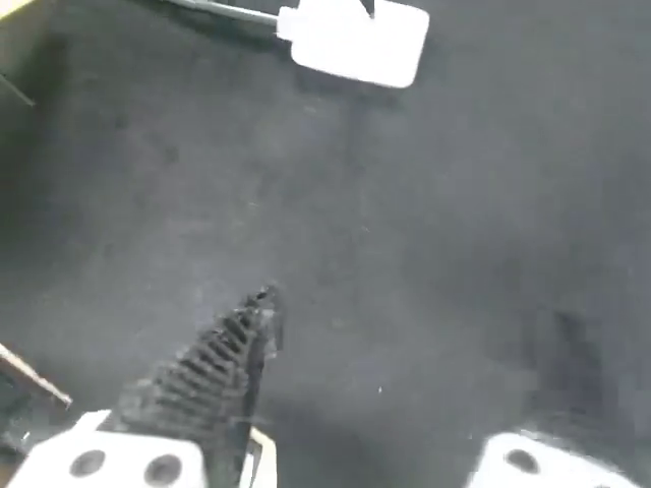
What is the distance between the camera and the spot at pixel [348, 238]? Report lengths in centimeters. 23.1 centimeters
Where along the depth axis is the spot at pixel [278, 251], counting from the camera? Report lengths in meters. 0.230 meters
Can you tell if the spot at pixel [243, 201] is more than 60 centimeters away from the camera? no
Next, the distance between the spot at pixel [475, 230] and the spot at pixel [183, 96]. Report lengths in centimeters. 15.4 centimeters
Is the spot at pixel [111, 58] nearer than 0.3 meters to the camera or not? yes
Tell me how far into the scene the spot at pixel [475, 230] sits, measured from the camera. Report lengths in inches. 9.2 inches
